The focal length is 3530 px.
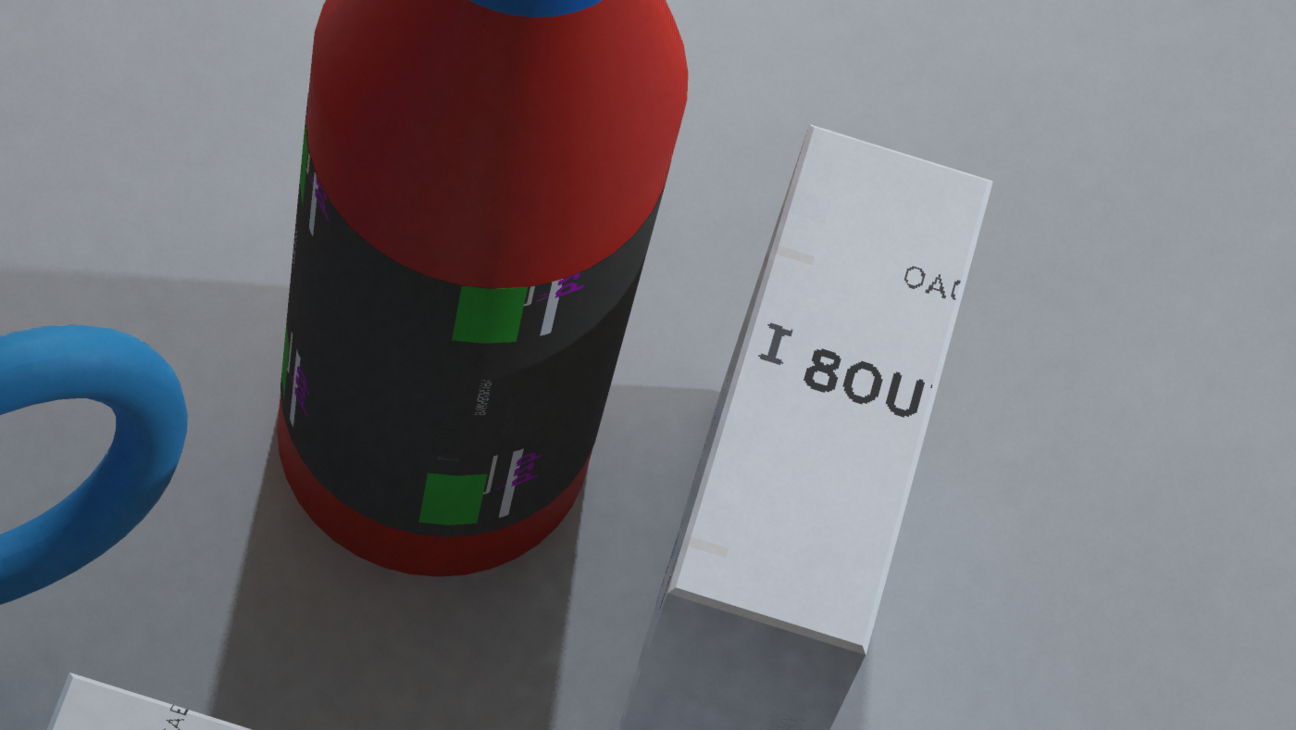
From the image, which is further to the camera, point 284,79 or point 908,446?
point 284,79

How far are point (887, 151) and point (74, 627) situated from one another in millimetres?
146

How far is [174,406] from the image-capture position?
1.591ft

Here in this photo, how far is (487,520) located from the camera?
536mm

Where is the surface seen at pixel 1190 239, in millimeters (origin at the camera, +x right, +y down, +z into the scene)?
(92, -21, 600)

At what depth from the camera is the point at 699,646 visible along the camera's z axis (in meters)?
0.48

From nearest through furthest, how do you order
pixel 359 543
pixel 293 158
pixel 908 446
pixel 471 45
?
pixel 471 45, pixel 908 446, pixel 359 543, pixel 293 158

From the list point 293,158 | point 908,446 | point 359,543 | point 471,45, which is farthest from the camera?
point 293,158

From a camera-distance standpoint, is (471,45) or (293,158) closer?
(471,45)

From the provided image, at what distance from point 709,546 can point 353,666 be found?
9.5 centimetres

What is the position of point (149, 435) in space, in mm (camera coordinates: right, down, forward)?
(-69, 10, 488)

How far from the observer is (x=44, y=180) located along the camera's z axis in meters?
0.57

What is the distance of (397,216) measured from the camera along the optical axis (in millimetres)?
460

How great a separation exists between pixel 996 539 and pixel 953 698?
0.03 metres

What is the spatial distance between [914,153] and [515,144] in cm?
16.6

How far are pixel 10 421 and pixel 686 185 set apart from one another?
11.9cm

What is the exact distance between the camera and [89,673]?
53.6 cm

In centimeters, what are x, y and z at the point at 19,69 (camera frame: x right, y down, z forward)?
(-10.4, -4.9, 58.4)

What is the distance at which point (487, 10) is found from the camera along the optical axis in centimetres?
43.4

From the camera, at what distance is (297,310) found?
511 mm

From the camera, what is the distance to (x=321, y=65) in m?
0.46

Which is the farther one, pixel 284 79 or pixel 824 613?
pixel 284 79

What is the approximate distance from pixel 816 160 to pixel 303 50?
0.13m
